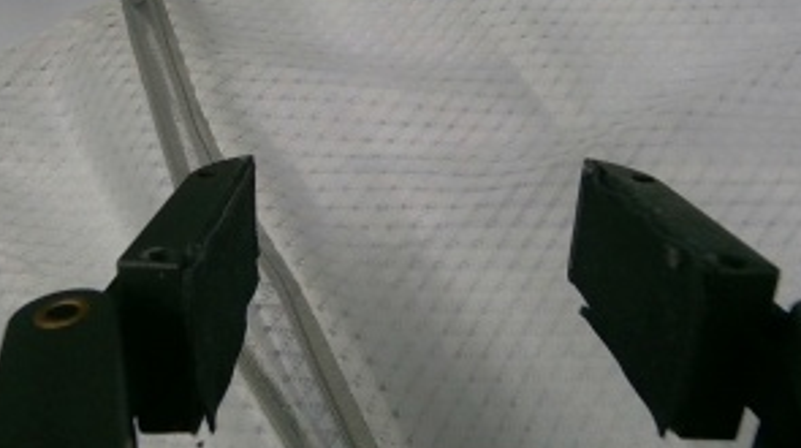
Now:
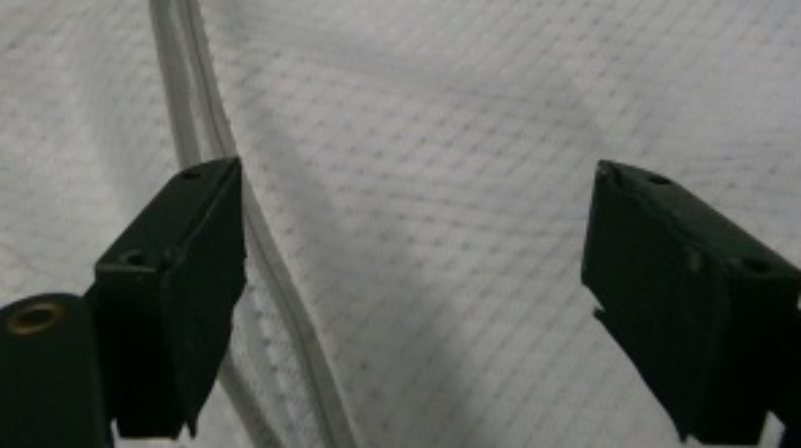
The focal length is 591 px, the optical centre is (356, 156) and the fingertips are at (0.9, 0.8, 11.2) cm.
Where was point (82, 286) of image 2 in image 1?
[100, 283]
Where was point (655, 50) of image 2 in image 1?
[578, 26]
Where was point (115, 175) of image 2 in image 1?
[109, 184]
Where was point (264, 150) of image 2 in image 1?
[242, 143]
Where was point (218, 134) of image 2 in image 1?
[199, 133]
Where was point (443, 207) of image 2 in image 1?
[405, 176]
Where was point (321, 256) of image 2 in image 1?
[299, 226]
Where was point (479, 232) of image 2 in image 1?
[438, 193]
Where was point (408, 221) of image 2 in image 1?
[375, 191]
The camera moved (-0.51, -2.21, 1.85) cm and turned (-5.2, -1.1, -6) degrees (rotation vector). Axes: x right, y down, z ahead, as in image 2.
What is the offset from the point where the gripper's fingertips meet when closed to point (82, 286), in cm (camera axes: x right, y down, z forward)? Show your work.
In image 1: (100, 283)
Lens distortion: small
Without the rotation = (100, 283) rotated by (5.2, 1.1, 6) degrees = (108, 201)
Shift in y = 201 - 286 = -85 px
Pixels from centre = 201 - 156 = 45 px
Depth = (focal length * move down - pixels from centre * move ahead) / shift = (591 * (-2.21) - 45 * 1.85) / (-85) = (-1306.11 - 83.25) / (-85) = -1389.36 / (-85) = 16.3 cm
Right of the camera = (x - centre x) * depth / focal length = (82 - 356) * 16.3 / 591 = -7.6 cm
Down from the camera = (y - centre y) * depth / focal length = (286 - 156) * 16.3 / 591 = 3.6 cm
From the fingertips = (right, down, depth) - fingertips = (-7.6, 3.6, 16.3) - (0.9, 0.8, 11.2) = (-8.5, 2.8, 5.1) cm
Between the fingers? no
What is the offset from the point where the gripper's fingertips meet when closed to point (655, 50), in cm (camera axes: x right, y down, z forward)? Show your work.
In image 1: (578, 26)
Lens distortion: small
Without the rotation = (578, 26) rotated by (5.2, 1.1, 6) degrees = (612, -7)
Shift in y = -7 - 50 = -57 px
Pixels from centre = -7 - 156 = -163 px
Depth = (focal length * move down - pixels from centre * move ahead) / shift = (591 * (-2.21) - (-163) * 1.85) / (-57) = (-1306.11 - (-301.55)) / (-57) = -1004.56 / (-57) = 17.6 cm
Right of the camera = (x - centre x) * depth / focal length = (655 - 356) * 17.6 / 591 = 8.9 cm
Down from the camera = (y - centre y) * depth / focal length = (50 - 156) * 17.6 / 591 = -3.2 cm
From the fingertips = (right, down, depth) - fingertips = (8.9, -3.2, 17.6) - (0.9, 0.8, 11.2) = (8.0, -4.0, 6.4) cm
Between the fingers? no
